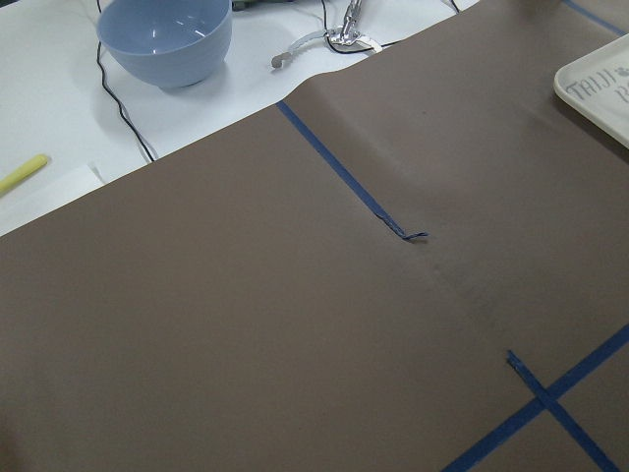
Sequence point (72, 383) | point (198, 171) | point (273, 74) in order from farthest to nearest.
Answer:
point (273, 74), point (198, 171), point (72, 383)

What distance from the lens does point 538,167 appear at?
0.450 meters

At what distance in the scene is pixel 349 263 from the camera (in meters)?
0.410

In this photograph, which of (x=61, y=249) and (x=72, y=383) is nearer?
(x=72, y=383)

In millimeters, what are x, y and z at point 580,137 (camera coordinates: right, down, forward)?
(271, -104, 467)

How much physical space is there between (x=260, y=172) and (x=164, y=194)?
10.1 centimetres

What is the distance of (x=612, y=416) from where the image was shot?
1.069ft

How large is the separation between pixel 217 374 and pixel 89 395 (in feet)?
0.339

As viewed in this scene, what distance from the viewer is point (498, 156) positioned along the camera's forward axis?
1.513 feet

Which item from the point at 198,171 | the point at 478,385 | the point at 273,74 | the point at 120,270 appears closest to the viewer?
the point at 478,385

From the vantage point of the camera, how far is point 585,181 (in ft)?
1.432

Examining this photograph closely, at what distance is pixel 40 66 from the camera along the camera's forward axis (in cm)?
74.6

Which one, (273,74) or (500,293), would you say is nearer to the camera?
(500,293)

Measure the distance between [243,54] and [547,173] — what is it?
0.493 metres

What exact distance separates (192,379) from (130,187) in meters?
0.222

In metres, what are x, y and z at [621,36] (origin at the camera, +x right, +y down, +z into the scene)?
(0.364, -0.240, 0.539)

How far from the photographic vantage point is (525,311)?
37.3 cm

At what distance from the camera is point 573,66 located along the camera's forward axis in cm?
51.1

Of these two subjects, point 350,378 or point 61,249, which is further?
point 61,249

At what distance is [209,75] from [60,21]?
0.341 meters

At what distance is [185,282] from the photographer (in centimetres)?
41.2

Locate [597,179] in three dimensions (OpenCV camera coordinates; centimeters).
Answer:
(27.0, -5.7, 43.7)

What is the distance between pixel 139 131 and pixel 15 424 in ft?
1.365
